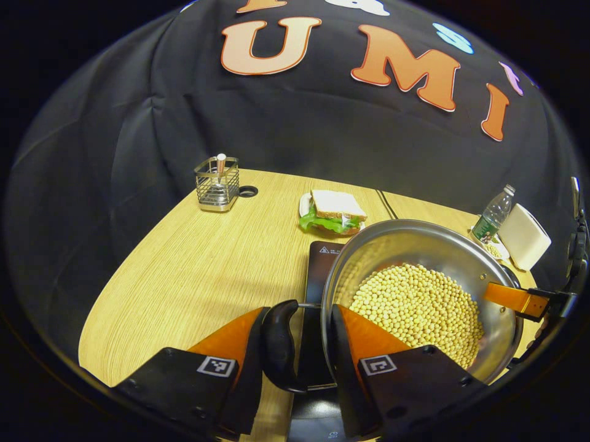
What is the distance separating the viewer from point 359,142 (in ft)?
1.797

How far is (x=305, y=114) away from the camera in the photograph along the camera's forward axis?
0.514 meters

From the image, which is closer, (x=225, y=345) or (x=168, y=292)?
(x=225, y=345)

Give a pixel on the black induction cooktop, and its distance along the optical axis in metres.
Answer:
(322, 267), 0.253 metres

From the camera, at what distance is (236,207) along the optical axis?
0.432 metres

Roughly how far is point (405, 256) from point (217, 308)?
0.272 metres

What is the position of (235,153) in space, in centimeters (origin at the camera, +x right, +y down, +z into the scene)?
(-21.0, -27.4, 63.8)

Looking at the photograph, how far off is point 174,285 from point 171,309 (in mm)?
46

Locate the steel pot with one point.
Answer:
[424, 295]

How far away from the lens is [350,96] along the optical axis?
1.467 feet

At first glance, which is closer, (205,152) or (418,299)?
(418,299)

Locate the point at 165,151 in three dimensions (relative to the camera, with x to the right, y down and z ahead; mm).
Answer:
(-457, -280, 545)

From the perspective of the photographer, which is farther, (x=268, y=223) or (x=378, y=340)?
(x=268, y=223)

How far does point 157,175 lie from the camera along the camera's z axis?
55.3 centimetres

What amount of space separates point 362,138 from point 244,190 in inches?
15.65

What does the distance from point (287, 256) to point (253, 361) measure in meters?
0.257

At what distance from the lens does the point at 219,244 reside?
1.074ft

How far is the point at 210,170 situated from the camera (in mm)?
364

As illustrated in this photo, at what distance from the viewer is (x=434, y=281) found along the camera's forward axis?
220mm
